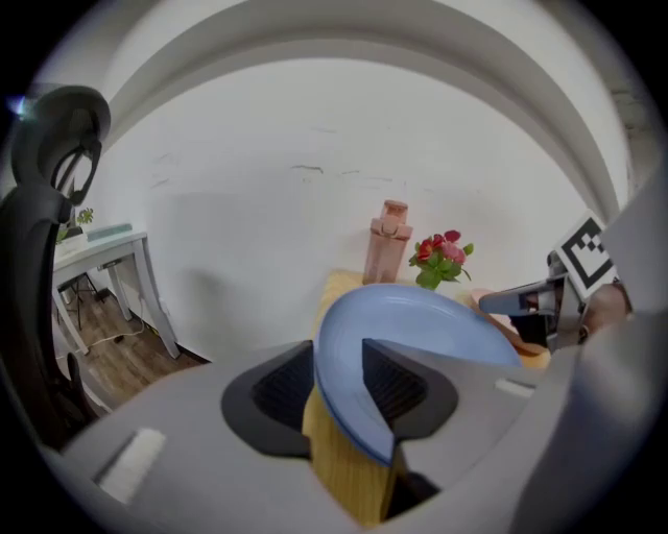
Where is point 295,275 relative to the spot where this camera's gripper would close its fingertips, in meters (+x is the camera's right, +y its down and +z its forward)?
(-0.121, -0.024, 0.321)

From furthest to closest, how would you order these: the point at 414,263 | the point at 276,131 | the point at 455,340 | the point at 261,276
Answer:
the point at 261,276 > the point at 276,131 > the point at 414,263 > the point at 455,340

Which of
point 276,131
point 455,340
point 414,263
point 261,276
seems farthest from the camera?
point 261,276

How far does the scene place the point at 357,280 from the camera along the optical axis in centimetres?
36.7

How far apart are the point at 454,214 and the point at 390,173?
0.653 feet

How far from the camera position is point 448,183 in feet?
1.055

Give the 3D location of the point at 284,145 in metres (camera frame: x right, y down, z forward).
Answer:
(-0.130, -0.302, 0.326)

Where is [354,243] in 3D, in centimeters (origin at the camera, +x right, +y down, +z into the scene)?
(4.5, -5.6, 39.1)

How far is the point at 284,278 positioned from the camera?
43.7 centimetres

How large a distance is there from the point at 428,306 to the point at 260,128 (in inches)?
21.30

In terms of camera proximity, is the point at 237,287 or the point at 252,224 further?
the point at 237,287

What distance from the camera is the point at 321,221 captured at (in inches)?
14.99

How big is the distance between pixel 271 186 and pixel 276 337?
48.7 cm

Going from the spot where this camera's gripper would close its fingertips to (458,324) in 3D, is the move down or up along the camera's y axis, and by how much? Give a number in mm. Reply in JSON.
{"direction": "down", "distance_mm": 25}

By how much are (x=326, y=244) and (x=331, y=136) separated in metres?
0.271

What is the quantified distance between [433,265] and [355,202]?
22.6 centimetres

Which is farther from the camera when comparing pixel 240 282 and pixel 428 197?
pixel 240 282

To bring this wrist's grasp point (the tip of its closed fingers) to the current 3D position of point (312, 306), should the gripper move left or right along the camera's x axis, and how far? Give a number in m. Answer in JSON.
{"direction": "left", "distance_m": 0.078}

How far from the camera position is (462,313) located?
0.180 meters

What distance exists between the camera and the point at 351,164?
333 millimetres

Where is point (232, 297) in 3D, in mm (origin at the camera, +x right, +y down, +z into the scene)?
(-359, 111, 478)

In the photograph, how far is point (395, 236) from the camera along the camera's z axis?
0.266 m

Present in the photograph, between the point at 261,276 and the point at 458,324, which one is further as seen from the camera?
the point at 261,276

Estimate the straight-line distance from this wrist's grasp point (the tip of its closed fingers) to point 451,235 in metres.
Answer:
0.265

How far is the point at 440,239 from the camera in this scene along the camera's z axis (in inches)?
9.61

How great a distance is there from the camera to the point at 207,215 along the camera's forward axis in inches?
15.64

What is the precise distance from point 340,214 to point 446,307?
29.6 centimetres
